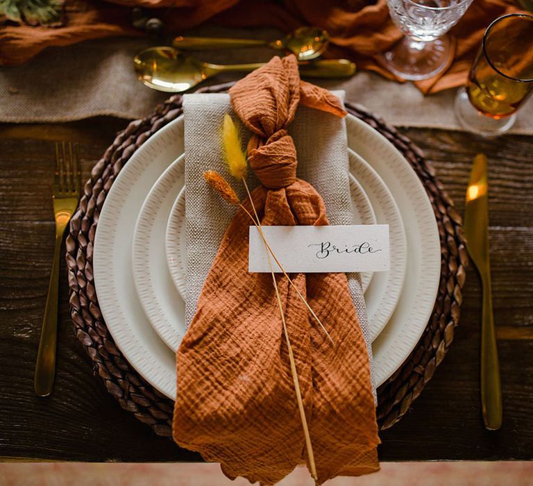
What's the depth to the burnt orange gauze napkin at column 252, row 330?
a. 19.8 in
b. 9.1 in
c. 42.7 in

a. 19.8 in

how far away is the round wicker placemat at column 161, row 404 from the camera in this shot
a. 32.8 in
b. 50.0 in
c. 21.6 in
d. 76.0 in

c. 21.6 in

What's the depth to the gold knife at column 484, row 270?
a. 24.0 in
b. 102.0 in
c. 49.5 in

a. 24.0 in

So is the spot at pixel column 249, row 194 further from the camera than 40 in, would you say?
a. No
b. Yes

a. No

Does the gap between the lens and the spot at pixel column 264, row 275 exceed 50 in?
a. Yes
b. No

b. No

